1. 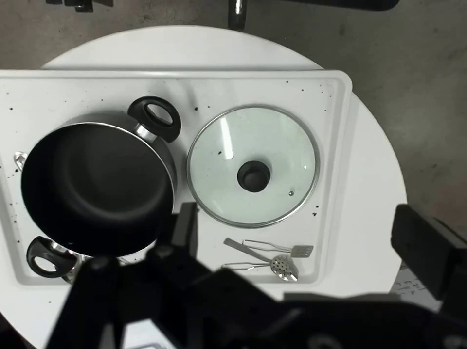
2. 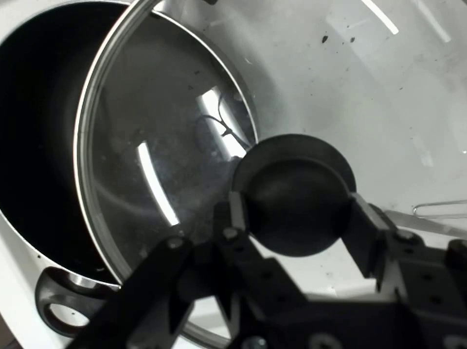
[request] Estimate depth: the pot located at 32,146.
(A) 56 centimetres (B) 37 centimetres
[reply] B
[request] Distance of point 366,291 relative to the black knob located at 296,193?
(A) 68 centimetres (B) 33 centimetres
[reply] B
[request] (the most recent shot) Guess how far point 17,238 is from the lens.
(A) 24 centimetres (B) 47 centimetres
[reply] B
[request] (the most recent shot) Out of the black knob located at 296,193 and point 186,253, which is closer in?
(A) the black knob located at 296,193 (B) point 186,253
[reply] B
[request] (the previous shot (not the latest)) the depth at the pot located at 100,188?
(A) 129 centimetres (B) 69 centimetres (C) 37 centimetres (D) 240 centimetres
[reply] B
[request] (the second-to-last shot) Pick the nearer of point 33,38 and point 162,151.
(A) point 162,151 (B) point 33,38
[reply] A
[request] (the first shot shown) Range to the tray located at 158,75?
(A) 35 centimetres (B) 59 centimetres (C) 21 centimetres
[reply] B
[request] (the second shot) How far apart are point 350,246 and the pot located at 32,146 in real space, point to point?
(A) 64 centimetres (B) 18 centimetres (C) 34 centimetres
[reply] C
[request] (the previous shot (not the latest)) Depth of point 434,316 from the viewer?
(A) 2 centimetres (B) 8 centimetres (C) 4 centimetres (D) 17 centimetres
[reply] B
